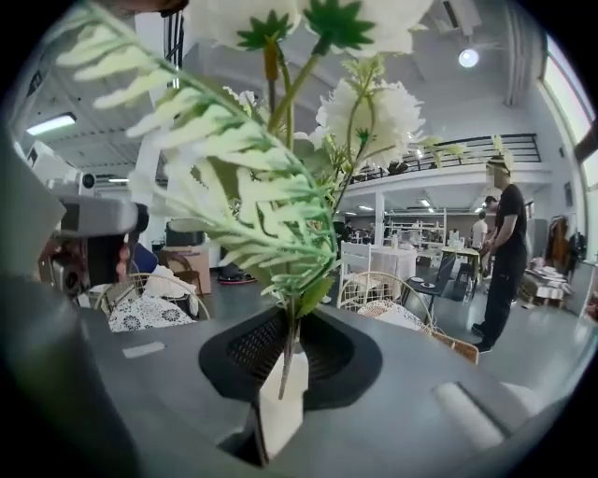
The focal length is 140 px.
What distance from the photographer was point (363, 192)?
15.469ft

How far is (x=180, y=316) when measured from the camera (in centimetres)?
54.5

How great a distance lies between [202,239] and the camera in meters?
1.95

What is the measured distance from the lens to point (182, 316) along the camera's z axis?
554 millimetres

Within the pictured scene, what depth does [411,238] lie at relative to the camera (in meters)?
3.44

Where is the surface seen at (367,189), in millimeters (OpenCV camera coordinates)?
(2484, -1614, 4584)

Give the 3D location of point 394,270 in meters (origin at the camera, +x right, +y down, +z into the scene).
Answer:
(0.978, 0.363, 1.235)

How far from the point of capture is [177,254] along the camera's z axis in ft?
4.85

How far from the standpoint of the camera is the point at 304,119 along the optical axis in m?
4.88

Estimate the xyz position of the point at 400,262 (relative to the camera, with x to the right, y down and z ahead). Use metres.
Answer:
(1.048, 0.291, 1.240)

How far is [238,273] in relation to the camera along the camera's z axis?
2.23 meters

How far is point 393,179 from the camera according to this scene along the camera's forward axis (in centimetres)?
373.1
